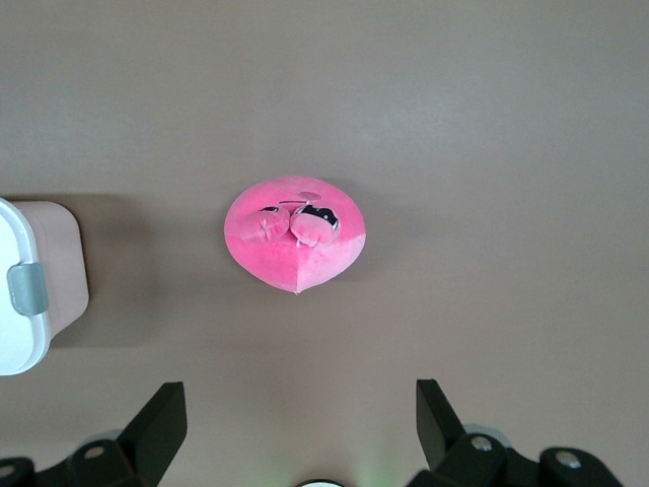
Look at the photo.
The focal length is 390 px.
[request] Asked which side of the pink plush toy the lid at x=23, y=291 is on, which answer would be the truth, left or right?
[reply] left
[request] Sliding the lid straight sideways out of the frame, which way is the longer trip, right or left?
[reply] right
